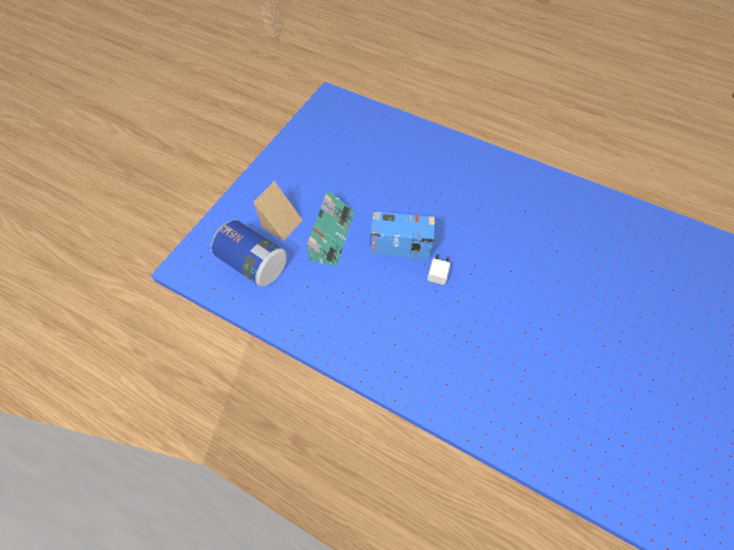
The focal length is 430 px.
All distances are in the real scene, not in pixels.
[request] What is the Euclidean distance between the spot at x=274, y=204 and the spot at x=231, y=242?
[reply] 11.3 cm
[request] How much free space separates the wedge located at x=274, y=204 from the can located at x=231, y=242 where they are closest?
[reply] 3.1 cm
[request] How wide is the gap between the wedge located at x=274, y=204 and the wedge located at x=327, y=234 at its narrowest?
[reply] 4.1 cm
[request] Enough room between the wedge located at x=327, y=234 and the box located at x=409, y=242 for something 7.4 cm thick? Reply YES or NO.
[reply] NO
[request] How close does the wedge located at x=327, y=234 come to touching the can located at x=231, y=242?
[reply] 3.8 cm
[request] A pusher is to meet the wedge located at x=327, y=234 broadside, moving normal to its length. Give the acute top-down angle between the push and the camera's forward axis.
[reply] 76°
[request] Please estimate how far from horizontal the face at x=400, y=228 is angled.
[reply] 1°
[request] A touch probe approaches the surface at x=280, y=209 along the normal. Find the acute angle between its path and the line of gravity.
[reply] 58°
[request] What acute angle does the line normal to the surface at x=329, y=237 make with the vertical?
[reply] 46°
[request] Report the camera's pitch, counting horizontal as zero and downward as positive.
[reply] 61°
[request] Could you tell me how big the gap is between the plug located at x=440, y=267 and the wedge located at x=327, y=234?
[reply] 16.3 cm
